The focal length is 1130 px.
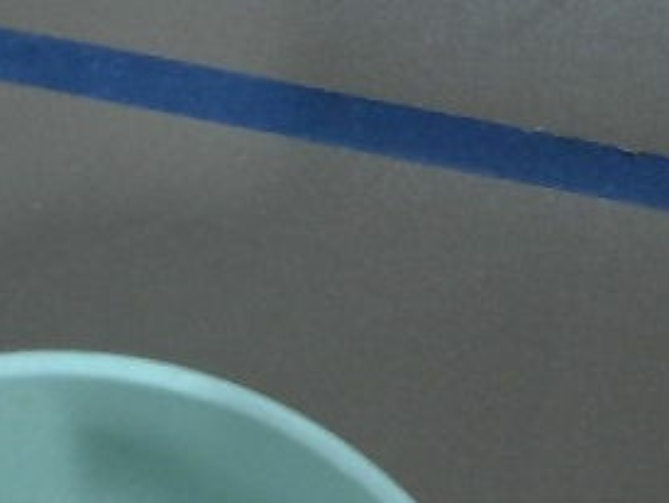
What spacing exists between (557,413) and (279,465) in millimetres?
61

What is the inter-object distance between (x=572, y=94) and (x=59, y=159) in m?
0.093

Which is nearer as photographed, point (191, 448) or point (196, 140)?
point (191, 448)

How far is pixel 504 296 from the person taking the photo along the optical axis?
20.0 centimetres

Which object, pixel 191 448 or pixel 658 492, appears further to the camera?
pixel 658 492

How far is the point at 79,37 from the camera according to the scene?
210 millimetres

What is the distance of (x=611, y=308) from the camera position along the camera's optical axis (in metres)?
0.198

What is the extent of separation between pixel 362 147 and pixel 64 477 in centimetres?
7.6

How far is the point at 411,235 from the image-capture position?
0.663ft

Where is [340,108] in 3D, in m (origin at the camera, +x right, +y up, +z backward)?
(0.001, 0.026, -0.205)

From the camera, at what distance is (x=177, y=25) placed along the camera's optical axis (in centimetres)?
20.9

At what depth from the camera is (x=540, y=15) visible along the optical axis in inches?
8.01

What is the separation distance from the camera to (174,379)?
5.88 inches

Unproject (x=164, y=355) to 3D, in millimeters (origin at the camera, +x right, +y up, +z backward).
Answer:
(-30, -18, -204)

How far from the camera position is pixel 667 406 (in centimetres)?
19.6

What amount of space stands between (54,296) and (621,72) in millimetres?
110

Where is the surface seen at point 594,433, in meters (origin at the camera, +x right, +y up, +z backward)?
(0.046, -0.032, -0.196)

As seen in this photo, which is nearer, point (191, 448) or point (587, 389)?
point (191, 448)

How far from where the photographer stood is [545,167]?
0.660ft

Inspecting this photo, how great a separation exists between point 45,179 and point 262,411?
8.1 centimetres

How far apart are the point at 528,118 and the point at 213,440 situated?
0.084m
